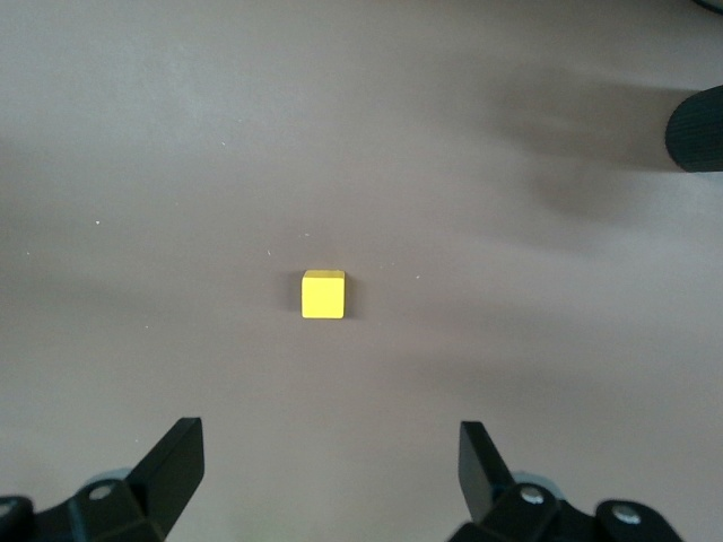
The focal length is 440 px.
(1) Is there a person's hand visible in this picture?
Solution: No, there isn't.
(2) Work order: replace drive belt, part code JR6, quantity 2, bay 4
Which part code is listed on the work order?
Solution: JR6
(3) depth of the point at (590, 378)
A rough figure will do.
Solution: The point at (590, 378) sits about 23 in away.
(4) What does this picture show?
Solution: It shows a small yellow block on a plain grey surface, with two black gripper fingers at the bottom edge.
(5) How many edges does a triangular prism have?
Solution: Nine edges
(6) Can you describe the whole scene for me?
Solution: A yellow block sits near the middle of a smooth greyish surface dotted with a few tiny pale specks. Two black gripper fingers reach in from the bottom, and a dark rounded object at the right edge is next to a soft shadow.
